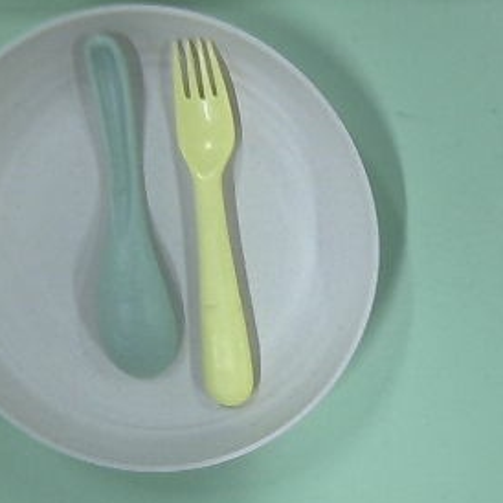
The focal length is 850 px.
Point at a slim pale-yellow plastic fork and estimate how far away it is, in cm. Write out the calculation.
Location: (202, 87)
Edges: (200, 38), (226, 405)
Size in pixels = √((226 - 200)² + (405 - 38)²) = 368 px
Physical size ≈ 16.1 cm
Distance = focal length × physical size / size in pixels = 850 × 16.1 / 368 = 37.2 cm
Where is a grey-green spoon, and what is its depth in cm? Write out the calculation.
Location: (136, 307)
Edges: (97, 34), (146, 377)
Size in pixels = √((146 - 97)² + (377 - 34)²) = 346 px
Physical size ≈ 15.1 cm
Distance = focal length × physical size / size in pixels = 850 × 15.1 / 346 = 37.1 cm
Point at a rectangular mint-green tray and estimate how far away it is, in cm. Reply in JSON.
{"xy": [456, 437], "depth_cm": 40.0}
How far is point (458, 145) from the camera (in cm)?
38.1
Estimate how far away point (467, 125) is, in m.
0.380
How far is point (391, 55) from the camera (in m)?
0.376
